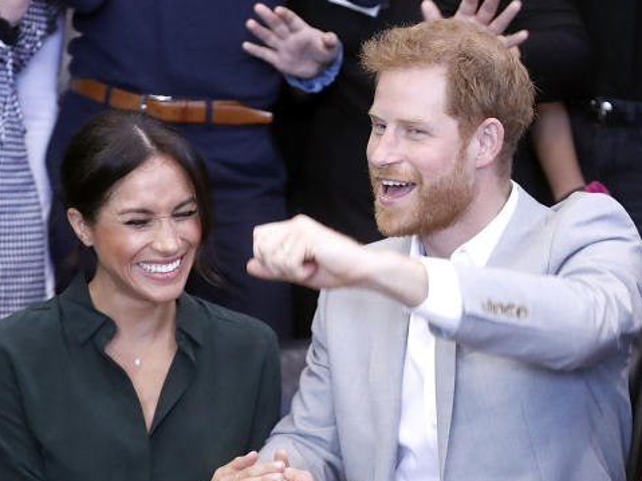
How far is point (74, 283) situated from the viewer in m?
6.68

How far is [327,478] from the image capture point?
6249 millimetres

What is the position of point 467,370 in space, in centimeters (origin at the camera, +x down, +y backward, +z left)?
(24, -593, -27)

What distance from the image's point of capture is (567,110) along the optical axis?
813cm

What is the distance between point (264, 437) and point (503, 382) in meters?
0.88

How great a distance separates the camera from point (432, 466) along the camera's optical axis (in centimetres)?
602

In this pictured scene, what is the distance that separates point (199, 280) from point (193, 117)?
390mm

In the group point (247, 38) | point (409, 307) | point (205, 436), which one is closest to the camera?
point (409, 307)

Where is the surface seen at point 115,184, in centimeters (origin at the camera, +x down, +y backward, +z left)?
(-11, -662, 42)

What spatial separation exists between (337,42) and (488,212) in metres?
1.70

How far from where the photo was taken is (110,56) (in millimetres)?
7692

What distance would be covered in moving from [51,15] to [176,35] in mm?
517

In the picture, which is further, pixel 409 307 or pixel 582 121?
pixel 582 121

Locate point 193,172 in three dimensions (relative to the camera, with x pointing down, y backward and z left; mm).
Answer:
(-141, -6708, 262)

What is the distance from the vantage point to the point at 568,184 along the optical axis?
26.2 ft

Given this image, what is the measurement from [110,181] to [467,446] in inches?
44.1

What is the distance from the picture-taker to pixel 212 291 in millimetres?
7687

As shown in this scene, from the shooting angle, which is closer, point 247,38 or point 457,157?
point 457,157

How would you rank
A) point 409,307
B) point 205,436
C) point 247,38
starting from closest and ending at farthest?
point 409,307 → point 205,436 → point 247,38

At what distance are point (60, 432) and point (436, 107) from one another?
99cm

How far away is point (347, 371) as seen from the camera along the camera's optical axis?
613cm

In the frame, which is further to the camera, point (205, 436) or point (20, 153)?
point (20, 153)

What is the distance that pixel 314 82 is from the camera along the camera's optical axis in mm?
7917
